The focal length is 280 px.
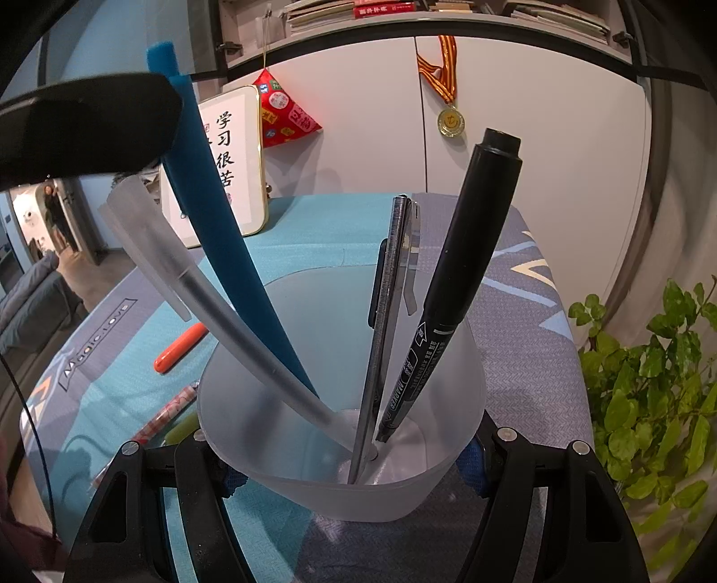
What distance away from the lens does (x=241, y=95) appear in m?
0.29

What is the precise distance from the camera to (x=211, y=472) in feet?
0.21

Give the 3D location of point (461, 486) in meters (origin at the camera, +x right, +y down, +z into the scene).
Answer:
(0.051, 0.087, 0.106)

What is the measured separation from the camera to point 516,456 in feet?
0.21

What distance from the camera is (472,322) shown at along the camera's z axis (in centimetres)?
19.1

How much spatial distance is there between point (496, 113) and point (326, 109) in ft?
1.17

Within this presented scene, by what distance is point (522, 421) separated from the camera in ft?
0.41

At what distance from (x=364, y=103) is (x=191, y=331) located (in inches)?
21.17

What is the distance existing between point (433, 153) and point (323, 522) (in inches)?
23.68

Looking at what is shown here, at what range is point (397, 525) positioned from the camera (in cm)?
9.6

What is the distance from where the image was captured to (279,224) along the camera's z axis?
0.37 meters

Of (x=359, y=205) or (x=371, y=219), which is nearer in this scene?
(x=371, y=219)

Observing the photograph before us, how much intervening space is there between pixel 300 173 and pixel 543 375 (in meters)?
0.66

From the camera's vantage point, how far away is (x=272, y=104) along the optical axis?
43.8cm

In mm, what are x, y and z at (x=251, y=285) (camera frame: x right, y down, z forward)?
(-26, -5, 65)

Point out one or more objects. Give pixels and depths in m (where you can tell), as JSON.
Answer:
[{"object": "frosted pen", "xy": [223, 309]}, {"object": "black marker", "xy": [462, 278], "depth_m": 0.053}, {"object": "green plant", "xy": [649, 403]}, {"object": "grey metal pen", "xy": [386, 304], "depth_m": 0.075}, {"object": "patterned pen", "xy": [166, 417], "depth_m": 0.145}, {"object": "frosted plastic cup", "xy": [313, 489]}]

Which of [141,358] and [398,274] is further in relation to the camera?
[141,358]
